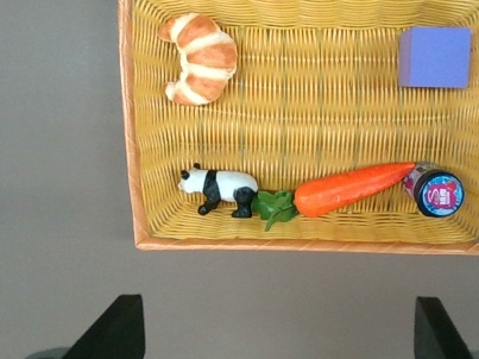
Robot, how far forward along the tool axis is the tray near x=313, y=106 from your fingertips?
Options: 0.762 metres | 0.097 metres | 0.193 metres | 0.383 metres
0.383 metres
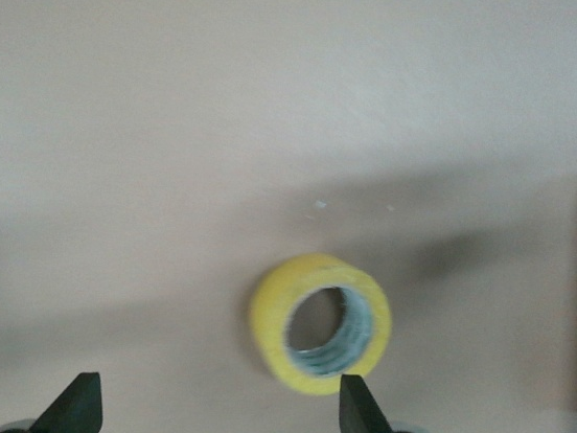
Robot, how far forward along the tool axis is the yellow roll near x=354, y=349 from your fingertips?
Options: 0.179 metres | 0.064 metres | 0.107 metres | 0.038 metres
0.179 metres
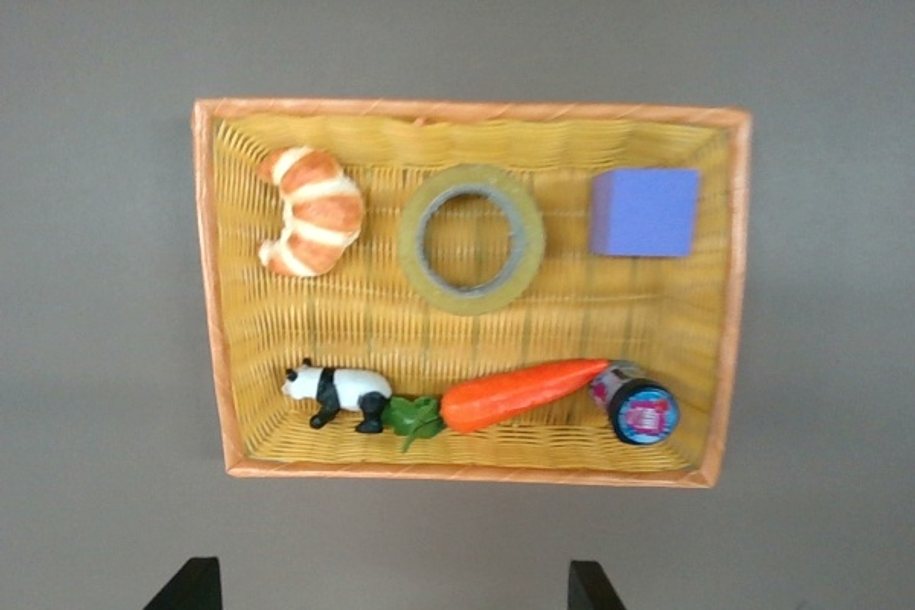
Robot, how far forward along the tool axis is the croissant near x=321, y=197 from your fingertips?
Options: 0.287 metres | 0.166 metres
0.287 metres
